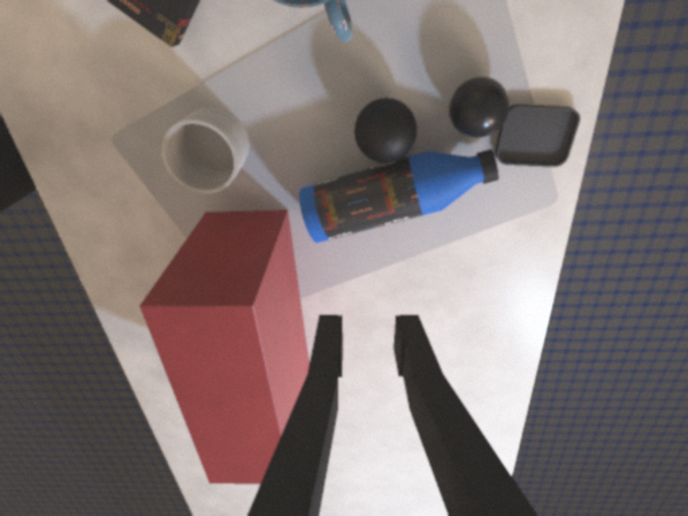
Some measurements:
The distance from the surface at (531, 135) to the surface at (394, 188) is 14.4 cm.
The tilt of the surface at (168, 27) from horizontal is 0°.
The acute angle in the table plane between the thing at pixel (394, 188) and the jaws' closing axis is 19°.
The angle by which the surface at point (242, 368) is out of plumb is 90°.
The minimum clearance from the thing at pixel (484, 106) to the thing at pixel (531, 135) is 1.0 cm.
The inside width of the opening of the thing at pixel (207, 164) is 6.2 cm.
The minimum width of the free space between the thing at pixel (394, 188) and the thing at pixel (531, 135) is 0.8 cm.
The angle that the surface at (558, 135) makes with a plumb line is 90°.
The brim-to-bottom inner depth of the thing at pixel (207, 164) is 4.6 cm.
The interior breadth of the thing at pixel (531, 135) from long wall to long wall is 5.2 cm.
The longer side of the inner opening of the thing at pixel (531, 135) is 6.4 cm.
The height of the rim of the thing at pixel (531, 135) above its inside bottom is 0.8 cm.
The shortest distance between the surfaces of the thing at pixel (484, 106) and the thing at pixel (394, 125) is 2.9 cm.
